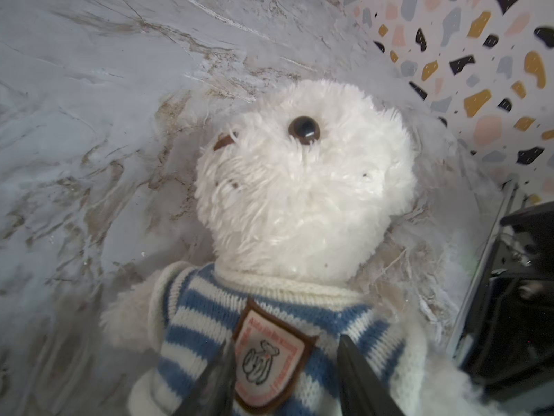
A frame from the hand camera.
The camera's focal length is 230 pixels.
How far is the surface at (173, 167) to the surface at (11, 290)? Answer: 13.5 centimeters
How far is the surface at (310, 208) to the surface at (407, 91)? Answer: 52.1 centimeters
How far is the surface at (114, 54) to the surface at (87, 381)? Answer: 28.4 centimeters
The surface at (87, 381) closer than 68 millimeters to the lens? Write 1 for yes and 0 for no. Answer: 0
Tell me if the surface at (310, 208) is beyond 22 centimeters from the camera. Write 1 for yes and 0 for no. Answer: 0
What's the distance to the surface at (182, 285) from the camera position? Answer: 13.7 centimeters
